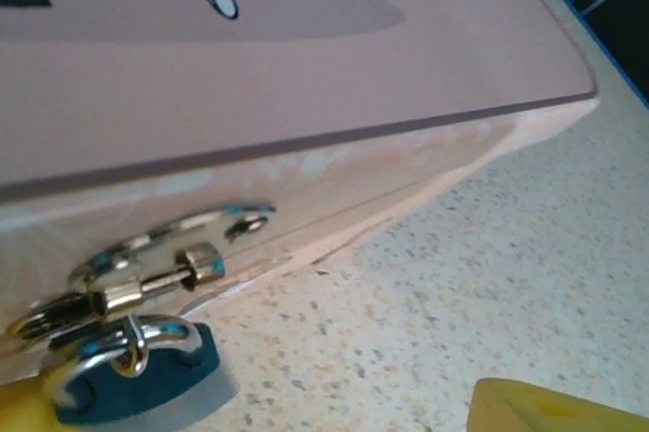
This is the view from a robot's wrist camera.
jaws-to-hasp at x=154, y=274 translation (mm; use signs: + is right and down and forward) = (-14, -33, -10)
